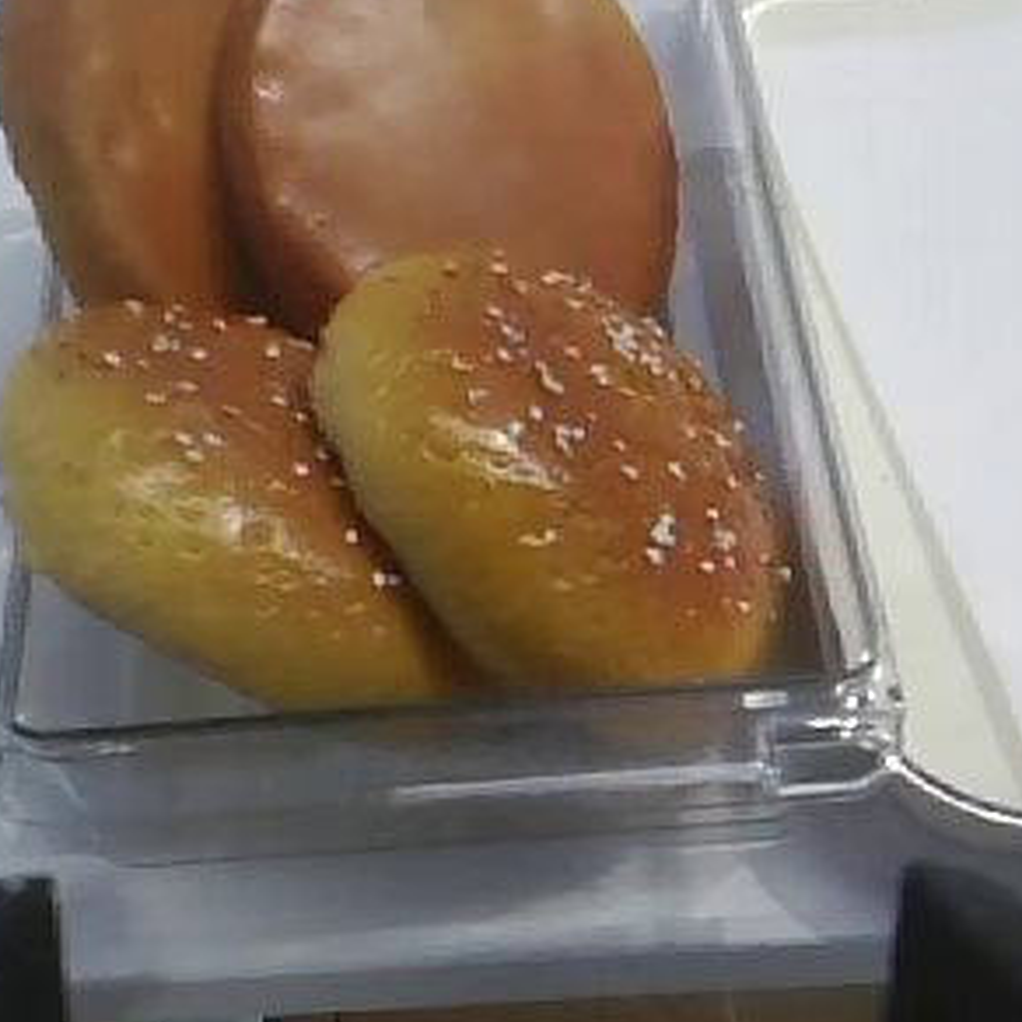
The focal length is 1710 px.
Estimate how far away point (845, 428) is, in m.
0.334
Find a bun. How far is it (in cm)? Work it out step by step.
Location: (386, 428)
Edges: (408, 261), (700, 684)
Apparent span = sqrt((700 - 408)**2 + (684 - 261)**2) = 514 px
Physical span ~ 8.1 cm
Depth = focal length * physical span / apparent span = 1710 * 8.1 / 514 = 26.9 cm
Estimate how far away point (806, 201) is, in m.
0.374
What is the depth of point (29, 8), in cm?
28.6
